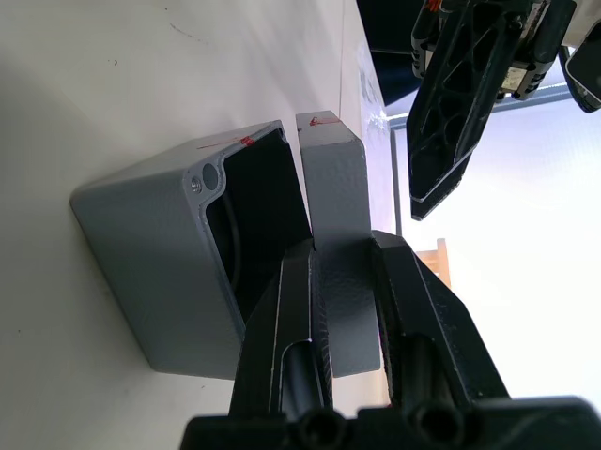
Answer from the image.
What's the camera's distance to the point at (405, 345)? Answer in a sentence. Along the camera's viewing axis, the point at (405, 345) is 0.063 m out.
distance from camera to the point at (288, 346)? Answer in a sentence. Measured from the camera, the point at (288, 346) is 0.064 m away.
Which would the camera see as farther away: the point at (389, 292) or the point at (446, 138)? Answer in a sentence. Seen from the camera, of the point at (389, 292) and the point at (446, 138) the further one is the point at (446, 138).
